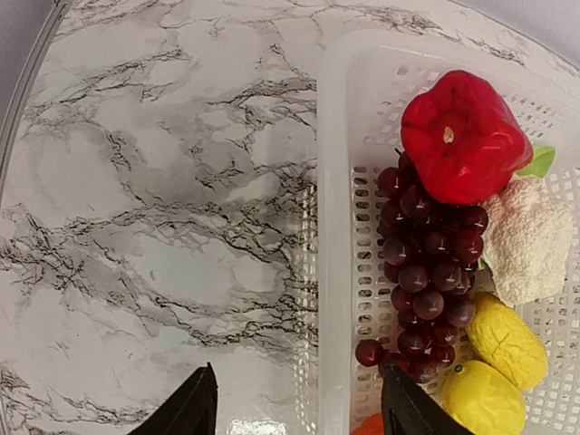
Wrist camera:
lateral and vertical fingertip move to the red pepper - 3 inches right, 3 inches up
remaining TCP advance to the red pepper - 3 inches
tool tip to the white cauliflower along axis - 3 inches
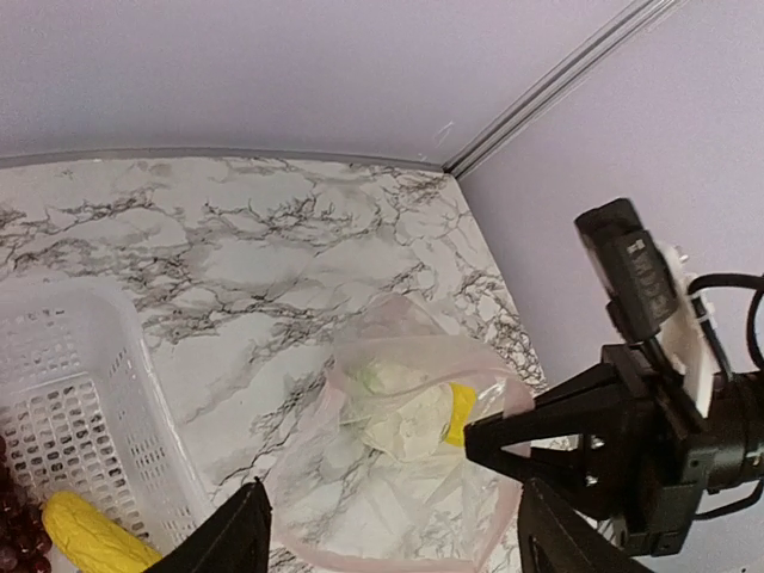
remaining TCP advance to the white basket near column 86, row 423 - 5 inches
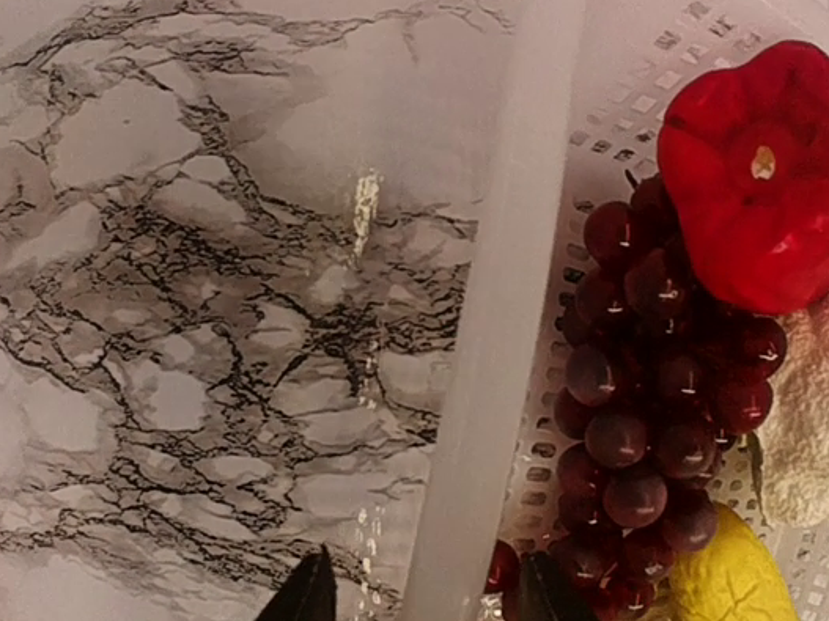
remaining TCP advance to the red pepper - 2 inches
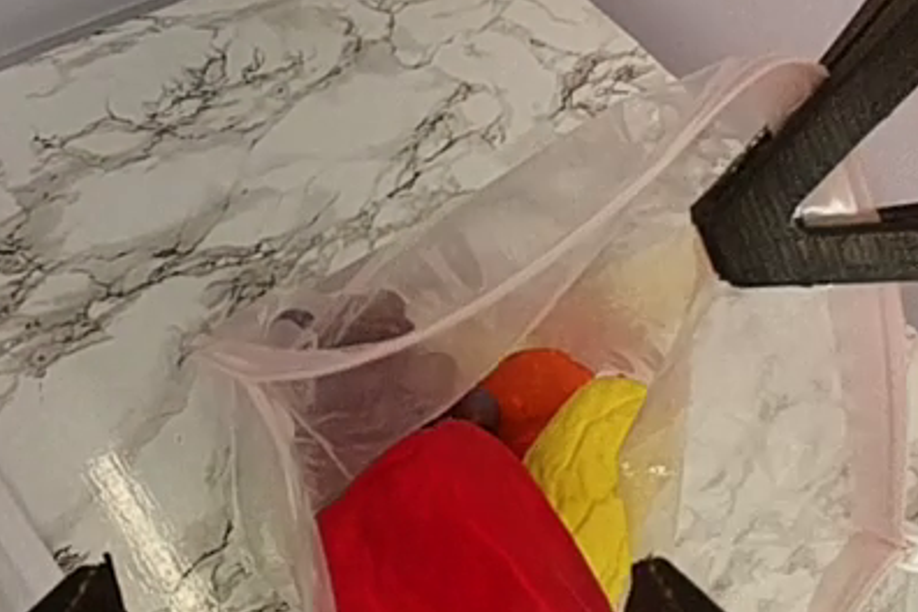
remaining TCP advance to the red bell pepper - 2 inches
